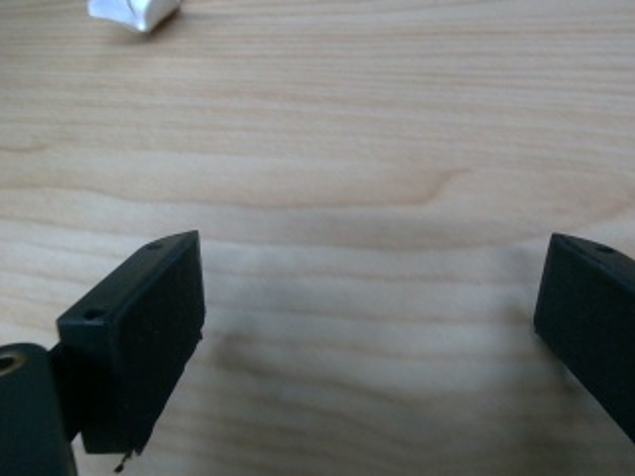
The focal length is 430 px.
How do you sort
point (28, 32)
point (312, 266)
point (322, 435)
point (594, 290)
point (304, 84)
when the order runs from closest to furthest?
point (594, 290) < point (322, 435) < point (312, 266) < point (304, 84) < point (28, 32)

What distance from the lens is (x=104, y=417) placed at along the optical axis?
65 millimetres

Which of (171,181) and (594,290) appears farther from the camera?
(171,181)

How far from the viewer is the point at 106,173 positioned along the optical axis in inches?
5.43

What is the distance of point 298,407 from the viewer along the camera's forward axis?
9.8 centimetres

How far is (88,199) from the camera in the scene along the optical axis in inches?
5.25

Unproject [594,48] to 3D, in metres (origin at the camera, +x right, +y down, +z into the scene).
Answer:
(0.096, -0.066, 0.147)

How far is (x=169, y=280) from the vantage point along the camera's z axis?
77 millimetres

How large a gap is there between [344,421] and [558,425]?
0.151 feet

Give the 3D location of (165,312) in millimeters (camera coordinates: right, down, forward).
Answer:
(-27, 13, 76)

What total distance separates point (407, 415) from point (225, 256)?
62mm

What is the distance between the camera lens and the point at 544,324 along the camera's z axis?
9.8 centimetres

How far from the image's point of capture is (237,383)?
0.334ft

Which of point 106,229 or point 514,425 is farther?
point 106,229

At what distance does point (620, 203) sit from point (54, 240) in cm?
16.1

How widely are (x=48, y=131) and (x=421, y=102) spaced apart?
12.8cm

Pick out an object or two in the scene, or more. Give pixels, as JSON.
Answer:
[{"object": "crumpled white packet", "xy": [133, 14]}]

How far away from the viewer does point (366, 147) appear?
0.134 metres
